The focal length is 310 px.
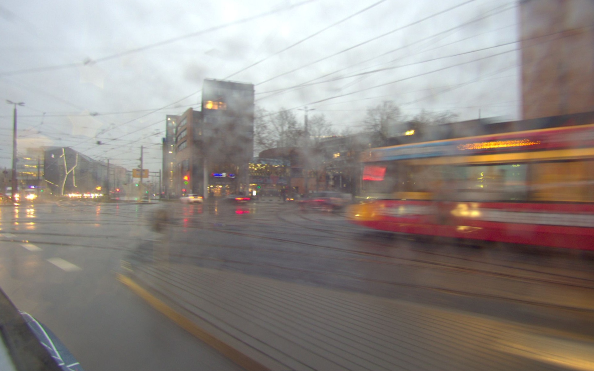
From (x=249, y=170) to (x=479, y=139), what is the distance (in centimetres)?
5321

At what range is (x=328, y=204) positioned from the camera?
2500 cm

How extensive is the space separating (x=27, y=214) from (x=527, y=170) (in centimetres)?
2885

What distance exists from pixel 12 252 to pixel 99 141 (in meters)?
22.3

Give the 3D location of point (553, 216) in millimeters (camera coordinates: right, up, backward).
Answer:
(5957, -713, -7048)

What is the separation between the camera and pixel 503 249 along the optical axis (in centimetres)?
764

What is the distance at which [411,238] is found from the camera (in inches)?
371

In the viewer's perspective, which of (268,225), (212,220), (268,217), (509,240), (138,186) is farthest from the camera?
(138,186)

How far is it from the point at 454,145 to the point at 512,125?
1.37 meters

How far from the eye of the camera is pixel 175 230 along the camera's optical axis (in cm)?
1188

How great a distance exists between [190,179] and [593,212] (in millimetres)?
80334

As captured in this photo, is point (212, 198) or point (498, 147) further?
point (212, 198)

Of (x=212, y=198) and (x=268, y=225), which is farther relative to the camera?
(x=212, y=198)

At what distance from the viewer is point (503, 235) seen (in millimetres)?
7692

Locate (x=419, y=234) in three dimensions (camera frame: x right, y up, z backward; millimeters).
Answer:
(3860, -1480, -9347)

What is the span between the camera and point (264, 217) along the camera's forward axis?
62.0 feet

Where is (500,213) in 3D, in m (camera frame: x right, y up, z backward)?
(5.24, -0.71, -7.76)

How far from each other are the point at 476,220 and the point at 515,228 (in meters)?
0.85

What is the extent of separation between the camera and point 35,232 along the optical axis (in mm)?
11224

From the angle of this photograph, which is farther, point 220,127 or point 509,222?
point 220,127

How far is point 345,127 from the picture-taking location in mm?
79625

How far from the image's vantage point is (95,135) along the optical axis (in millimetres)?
23079

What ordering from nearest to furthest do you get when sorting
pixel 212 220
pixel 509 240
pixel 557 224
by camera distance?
1. pixel 557 224
2. pixel 509 240
3. pixel 212 220
